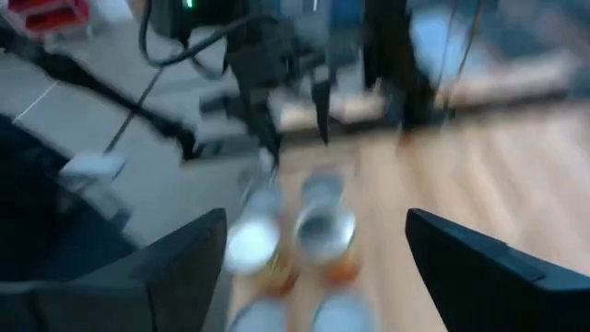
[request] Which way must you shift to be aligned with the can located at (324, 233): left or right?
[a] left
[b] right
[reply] b
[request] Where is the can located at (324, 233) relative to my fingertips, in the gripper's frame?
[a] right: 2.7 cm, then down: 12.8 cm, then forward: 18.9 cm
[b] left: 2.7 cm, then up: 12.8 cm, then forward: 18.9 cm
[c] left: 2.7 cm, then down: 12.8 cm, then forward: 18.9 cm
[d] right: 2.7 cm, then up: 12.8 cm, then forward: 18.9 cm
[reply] a
